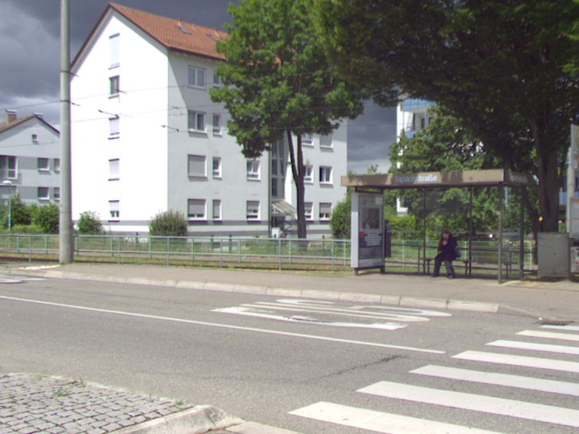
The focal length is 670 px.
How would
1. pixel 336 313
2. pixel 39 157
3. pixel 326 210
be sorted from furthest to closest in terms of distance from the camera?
1. pixel 39 157
2. pixel 326 210
3. pixel 336 313

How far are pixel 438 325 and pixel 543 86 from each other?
6.92 metres

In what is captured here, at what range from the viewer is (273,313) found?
11.6m

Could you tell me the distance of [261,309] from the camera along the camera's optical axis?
40.1 feet

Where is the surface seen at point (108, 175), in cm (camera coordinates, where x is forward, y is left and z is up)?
(4583, 1221, 272)

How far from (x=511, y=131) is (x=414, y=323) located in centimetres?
738

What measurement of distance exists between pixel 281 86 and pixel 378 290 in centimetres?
1796

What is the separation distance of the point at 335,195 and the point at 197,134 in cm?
1340

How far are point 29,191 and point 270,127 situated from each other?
1603 inches

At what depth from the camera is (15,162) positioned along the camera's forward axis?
63.8 meters

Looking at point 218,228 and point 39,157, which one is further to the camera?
point 39,157

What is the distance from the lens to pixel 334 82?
99.0 feet

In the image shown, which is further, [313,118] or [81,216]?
[81,216]

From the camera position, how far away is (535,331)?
919 centimetres

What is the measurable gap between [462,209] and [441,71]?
14.4 metres

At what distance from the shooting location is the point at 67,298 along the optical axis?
14429 millimetres

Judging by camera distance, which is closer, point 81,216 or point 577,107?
point 577,107

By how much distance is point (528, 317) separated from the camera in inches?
425

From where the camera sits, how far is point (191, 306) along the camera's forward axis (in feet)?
42.0

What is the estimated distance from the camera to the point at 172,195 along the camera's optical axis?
4102 centimetres

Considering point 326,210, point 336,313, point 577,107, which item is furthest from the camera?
point 326,210

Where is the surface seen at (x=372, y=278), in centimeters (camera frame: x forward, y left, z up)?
(1603, -200, -145)

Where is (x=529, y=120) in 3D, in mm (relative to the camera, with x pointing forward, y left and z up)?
(15421, -5601, 2202)
